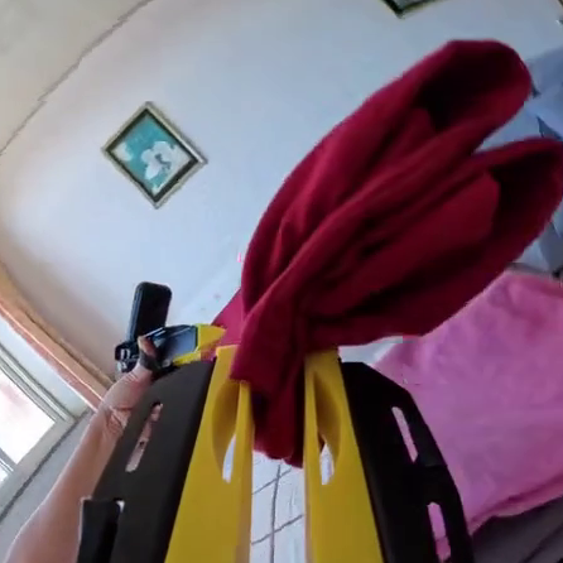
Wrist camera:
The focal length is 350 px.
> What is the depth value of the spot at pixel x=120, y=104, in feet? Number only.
6.8
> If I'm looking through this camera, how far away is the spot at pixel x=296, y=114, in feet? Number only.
6.9
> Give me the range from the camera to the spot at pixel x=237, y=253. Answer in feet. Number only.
7.4
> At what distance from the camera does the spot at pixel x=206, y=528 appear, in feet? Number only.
0.2
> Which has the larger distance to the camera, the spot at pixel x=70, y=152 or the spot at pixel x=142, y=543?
spot at pixel x=70, y=152
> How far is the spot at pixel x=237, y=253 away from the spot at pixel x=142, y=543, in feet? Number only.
7.3
